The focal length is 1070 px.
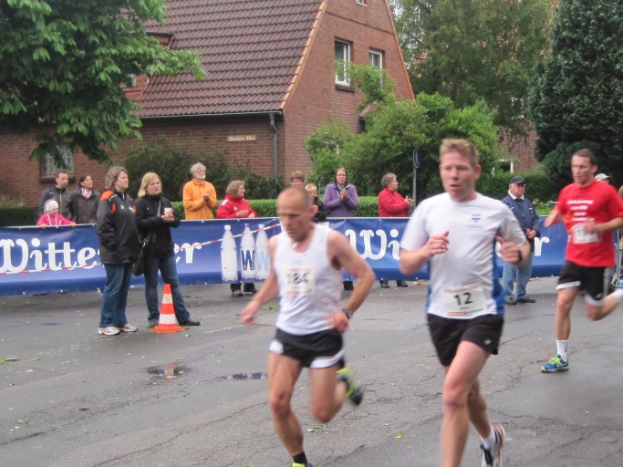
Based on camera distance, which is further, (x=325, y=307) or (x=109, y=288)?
(x=109, y=288)

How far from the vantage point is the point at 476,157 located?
6.12m

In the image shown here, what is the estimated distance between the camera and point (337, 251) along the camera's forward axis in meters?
6.55

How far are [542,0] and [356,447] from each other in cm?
4580

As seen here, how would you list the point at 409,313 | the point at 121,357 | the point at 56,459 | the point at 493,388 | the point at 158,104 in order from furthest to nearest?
the point at 158,104 → the point at 409,313 → the point at 121,357 → the point at 493,388 → the point at 56,459

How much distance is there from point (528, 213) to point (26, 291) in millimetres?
7864

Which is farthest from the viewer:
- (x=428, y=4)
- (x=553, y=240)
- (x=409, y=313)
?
(x=428, y=4)

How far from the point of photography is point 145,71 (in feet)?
80.5

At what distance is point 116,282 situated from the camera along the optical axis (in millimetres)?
13239

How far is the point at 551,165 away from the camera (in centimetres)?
3610

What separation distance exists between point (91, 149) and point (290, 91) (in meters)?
8.92

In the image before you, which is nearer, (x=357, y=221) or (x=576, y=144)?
(x=357, y=221)

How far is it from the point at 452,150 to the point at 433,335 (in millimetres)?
1085

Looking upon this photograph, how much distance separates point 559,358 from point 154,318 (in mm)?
6265

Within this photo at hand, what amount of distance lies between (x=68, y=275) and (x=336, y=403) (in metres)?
11.6

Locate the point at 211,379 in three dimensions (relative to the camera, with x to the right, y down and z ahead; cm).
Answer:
(-93, 136, 1001)

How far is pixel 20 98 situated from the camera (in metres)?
24.2

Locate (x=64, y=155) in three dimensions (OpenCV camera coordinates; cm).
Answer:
(-770, -242, 3463)

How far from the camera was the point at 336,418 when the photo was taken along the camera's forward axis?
8.22 m

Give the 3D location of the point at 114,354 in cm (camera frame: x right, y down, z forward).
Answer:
(-212, 131, 1176)

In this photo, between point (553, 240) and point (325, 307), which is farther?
point (553, 240)

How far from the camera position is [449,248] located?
6.16 meters

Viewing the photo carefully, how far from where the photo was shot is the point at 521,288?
15.5 meters
